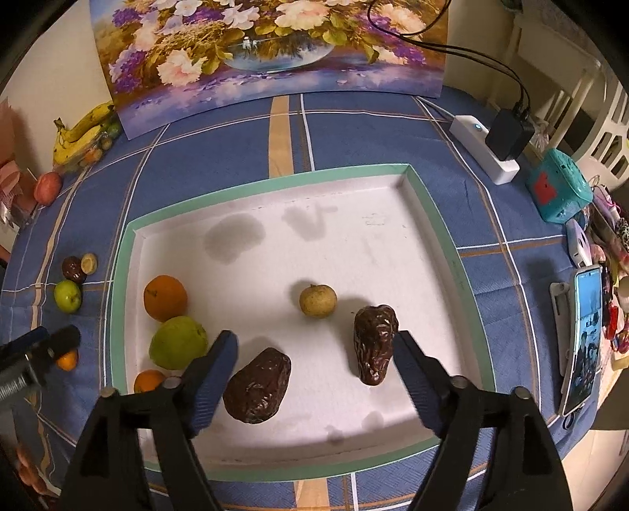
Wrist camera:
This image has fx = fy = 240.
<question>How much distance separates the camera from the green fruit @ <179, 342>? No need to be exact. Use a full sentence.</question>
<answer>The estimated depth of the green fruit @ <179, 342> from the camera is 139 mm.</answer>
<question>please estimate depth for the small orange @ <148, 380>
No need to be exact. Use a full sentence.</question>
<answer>Measured from the camera, the small orange @ <148, 380> is 134 mm away.</answer>
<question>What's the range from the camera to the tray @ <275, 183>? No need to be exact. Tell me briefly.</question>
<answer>Measured from the camera, the tray @ <275, 183> is 201 mm away.</answer>
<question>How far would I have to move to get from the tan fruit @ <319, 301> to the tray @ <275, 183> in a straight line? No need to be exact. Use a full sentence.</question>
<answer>Measured in 3D, the distance from the tan fruit @ <319, 301> to the tray @ <275, 183> is 112 mm.</answer>
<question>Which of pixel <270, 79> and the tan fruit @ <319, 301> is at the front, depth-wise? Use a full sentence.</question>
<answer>Weighing pixel <270, 79> against the tan fruit @ <319, 301> for camera distance, the nearer is the tan fruit @ <319, 301>.</answer>
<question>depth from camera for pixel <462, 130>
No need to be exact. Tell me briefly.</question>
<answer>The distance from the camera to pixel <462, 130> is 249 mm.</answer>
